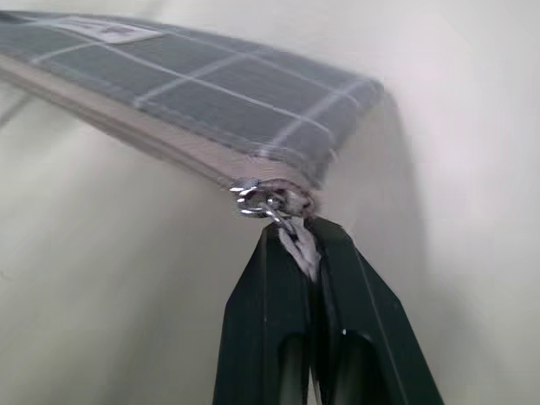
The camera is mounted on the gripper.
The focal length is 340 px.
Measure how far the metal slider at (251,200) and the spot at (298,121) are from each other.

4.0 centimetres

